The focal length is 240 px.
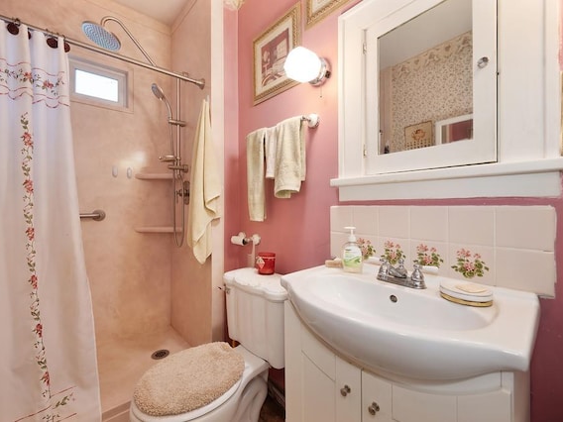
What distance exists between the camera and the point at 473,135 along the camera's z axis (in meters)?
0.74

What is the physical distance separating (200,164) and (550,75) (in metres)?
1.31

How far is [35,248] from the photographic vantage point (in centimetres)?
98

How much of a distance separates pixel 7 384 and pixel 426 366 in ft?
5.02

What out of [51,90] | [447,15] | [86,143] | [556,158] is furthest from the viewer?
[86,143]

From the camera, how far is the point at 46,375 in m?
0.98

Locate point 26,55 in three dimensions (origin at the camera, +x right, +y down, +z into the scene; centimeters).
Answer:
(-108, -65, 96)

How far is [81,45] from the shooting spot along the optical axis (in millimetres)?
1141

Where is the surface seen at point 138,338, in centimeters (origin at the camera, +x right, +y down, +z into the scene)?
(-112, 99, 181)

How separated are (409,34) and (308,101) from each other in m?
0.44

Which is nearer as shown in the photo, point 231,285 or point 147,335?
point 231,285

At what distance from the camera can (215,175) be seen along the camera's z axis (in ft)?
4.38

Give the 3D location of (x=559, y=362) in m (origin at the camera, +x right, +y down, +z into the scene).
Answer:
(0.68, 0.37, 0.63)

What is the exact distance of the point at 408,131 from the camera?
2.94 feet

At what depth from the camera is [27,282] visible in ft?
3.16

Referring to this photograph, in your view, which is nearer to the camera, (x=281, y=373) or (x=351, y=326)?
(x=351, y=326)

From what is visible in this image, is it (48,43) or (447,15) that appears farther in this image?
(48,43)

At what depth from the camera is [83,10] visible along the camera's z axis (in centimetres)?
159

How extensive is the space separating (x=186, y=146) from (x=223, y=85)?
1.71 feet

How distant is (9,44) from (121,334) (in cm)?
184

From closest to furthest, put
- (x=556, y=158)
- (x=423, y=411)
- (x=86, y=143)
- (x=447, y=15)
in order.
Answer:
(x=423, y=411) < (x=556, y=158) < (x=447, y=15) < (x=86, y=143)

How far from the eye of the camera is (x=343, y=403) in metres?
0.64

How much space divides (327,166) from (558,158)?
0.66 meters
